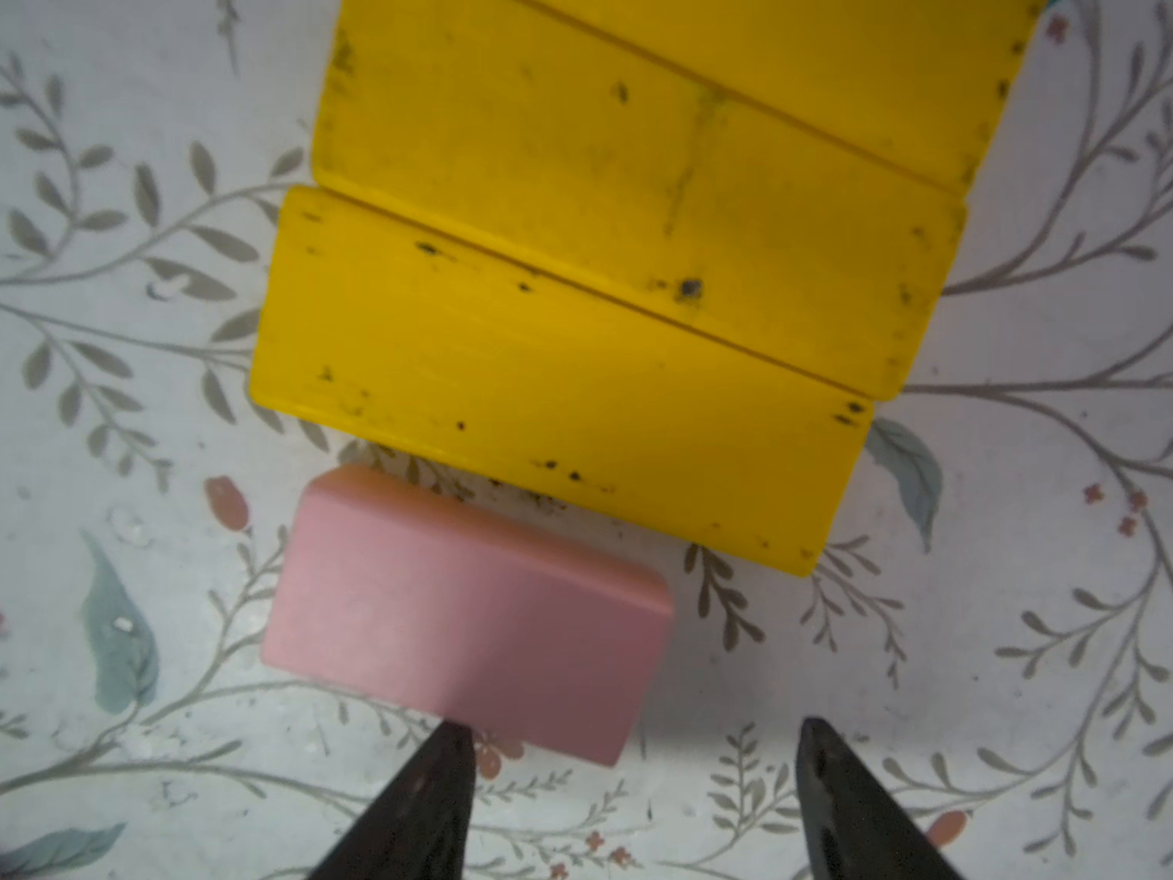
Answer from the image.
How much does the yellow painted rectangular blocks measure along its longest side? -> Looks like 8.9 cm.
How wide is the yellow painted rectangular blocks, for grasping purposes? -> Best guess: 2.9 cm.
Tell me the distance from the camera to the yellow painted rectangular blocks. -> 7.7 cm, roughly.
